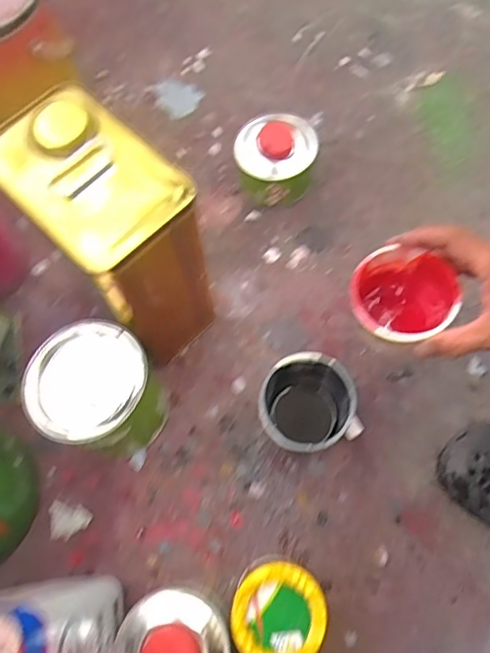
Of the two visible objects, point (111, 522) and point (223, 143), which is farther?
point (223, 143)

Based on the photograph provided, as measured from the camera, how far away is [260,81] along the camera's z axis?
0.78 meters

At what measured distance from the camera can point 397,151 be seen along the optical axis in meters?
0.72

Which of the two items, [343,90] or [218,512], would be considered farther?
[343,90]

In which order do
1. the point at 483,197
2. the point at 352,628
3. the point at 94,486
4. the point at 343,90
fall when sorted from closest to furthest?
the point at 352,628
the point at 94,486
the point at 483,197
the point at 343,90

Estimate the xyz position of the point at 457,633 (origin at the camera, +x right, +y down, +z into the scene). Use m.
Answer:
(0.207, 0.299, 0.503)

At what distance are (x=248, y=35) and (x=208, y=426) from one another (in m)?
0.63

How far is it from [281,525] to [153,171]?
0.38m

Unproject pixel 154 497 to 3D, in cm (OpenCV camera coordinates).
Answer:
(-9.7, 18.4, 55.5)

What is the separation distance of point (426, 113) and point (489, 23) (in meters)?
0.20

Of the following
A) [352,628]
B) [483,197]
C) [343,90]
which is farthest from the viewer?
[343,90]

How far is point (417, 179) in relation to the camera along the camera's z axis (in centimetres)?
69.6

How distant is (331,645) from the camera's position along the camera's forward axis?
0.50 m

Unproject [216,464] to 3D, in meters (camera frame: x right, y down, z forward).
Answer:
(-0.032, 0.151, 0.568)

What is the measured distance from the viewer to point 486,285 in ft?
1.41

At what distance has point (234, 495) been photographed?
22.06 inches

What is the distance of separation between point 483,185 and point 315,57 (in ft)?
1.07

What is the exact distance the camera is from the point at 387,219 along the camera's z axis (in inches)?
26.64

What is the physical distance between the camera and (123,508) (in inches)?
21.77

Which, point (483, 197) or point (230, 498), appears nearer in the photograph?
point (230, 498)

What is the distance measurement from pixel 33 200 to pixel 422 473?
466mm

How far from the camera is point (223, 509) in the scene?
55.7 centimetres

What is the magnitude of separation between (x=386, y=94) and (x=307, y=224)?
248mm
